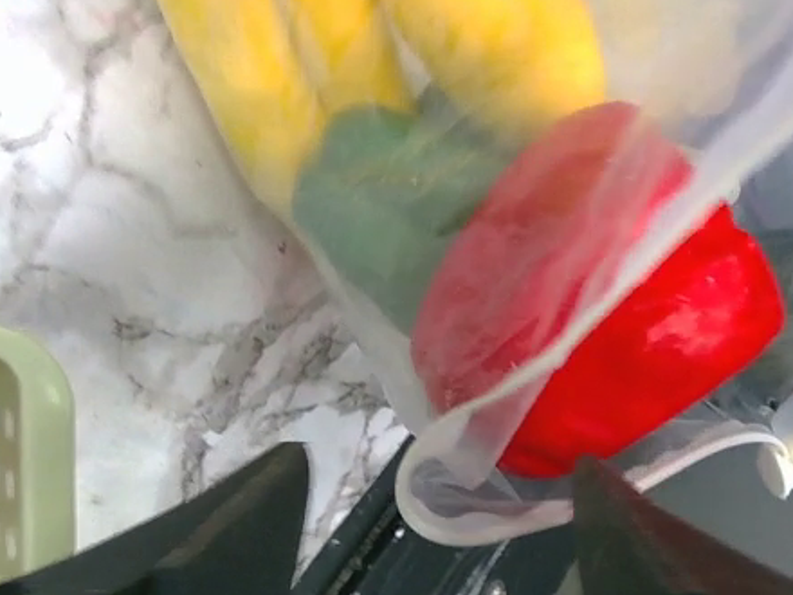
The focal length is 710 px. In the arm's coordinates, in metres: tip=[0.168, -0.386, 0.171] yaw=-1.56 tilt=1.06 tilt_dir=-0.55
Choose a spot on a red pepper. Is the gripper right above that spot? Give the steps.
Red pepper: at (658, 356)
Going straight down, the gripper lands at: (164, 419)
Error right in the picture ≈ 0.044 m
Error up in the picture ≈ 0.025 m
Picture right, in the arm's axes = (cos(yaw), sin(yaw)) = (cos(-1.56), sin(-1.56)) = (0.011, -1.000)
Picture up, in the arm's axes = (-sin(yaw), cos(yaw)) = (1.000, 0.011)
Move = error right · picture right + error up · picture up = 0.044 · (0.011, -1.000) + 0.025 · (1.000, 0.011) = (0.025, -0.044) m
Goal = tip + move = (0.168, -0.386) + (0.025, -0.044) = (0.193, -0.430) m
Length of the move = √(0.025² + (-0.044)²) = 0.051 m
Lined up (within 0.02 m)? 0.051 ≥ 0.02, so no
